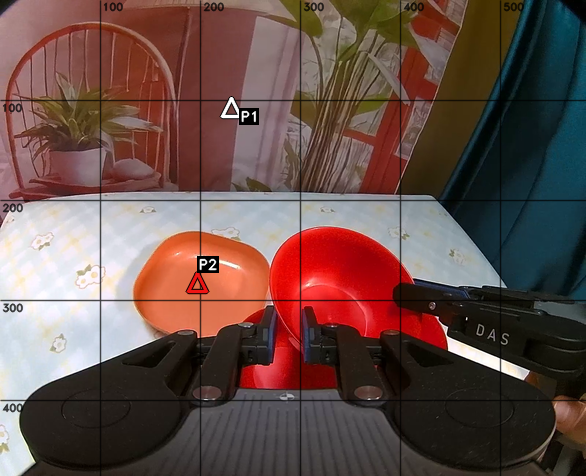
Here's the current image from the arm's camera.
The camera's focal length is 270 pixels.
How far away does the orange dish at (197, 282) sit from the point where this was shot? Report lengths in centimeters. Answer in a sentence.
The depth is 32.2 cm.
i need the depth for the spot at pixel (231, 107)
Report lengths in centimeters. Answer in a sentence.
The spot at pixel (231, 107) sits about 44.3 cm away.
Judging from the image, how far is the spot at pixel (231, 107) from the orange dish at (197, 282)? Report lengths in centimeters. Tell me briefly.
Close to 31.9 cm.
